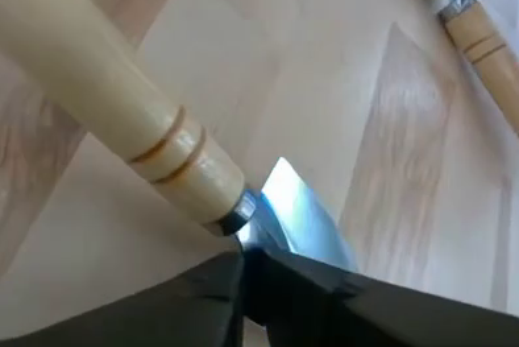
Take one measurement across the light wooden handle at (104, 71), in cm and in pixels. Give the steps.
True span ≈ 1.5 cm
Edges: (68, 110), (130, 45)
Span in the image = √((130 - 68)² + (110 - 45)²) = 90 px
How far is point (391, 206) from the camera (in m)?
0.163
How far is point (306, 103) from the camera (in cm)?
15.0
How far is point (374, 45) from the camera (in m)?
0.176
